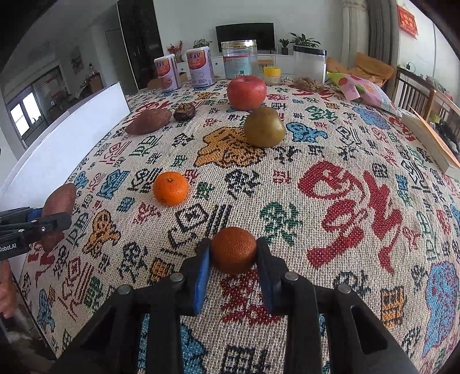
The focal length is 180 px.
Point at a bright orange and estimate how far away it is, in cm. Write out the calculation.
Pixel: (170, 188)
Opposite edges: (170, 171), (170, 206)
Size in pixels = 206 - 171 = 35 px
True size ~ 3.1 cm
Distance = focal length * true size / size in pixels = 180 * 3.1 / 35 = 15.9 cm
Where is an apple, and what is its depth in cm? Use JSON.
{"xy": [246, 92], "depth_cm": 24.2}
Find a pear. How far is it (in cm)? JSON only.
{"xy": [264, 127], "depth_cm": 17.5}
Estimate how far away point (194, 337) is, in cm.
8.7
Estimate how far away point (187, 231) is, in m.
0.141
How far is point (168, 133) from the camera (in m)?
0.257
